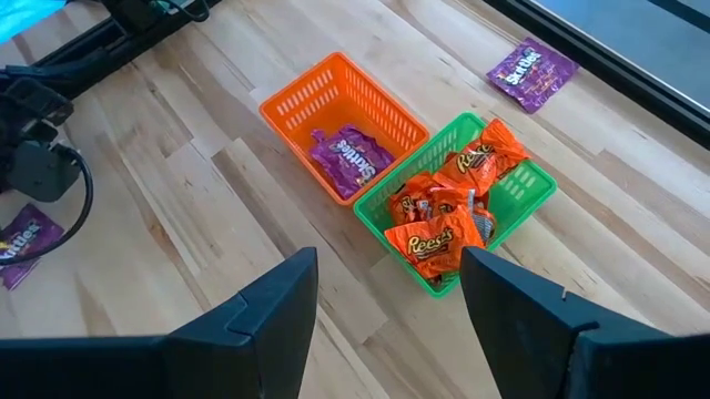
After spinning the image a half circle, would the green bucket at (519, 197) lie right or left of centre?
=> Left.
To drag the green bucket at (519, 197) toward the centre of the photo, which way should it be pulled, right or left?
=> Left.
